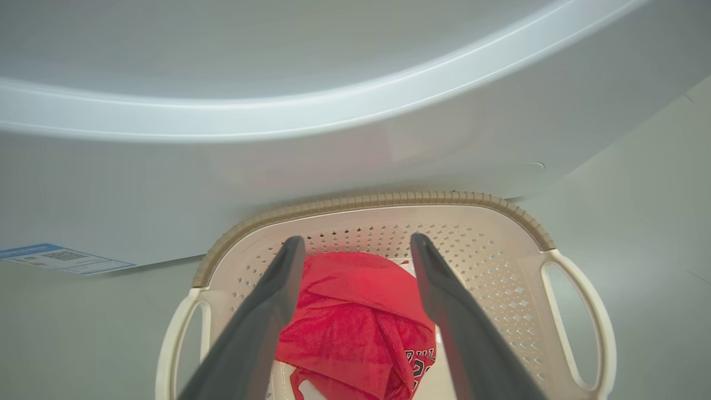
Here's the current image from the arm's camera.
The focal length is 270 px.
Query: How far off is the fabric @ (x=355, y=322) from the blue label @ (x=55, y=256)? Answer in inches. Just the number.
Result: 10.1
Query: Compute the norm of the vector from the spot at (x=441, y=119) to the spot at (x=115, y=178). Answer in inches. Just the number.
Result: 7.1
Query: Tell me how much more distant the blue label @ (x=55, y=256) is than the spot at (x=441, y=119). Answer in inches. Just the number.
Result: 2.4
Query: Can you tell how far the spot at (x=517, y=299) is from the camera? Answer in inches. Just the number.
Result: 8.8
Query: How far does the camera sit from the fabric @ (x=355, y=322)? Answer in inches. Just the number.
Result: 9.3
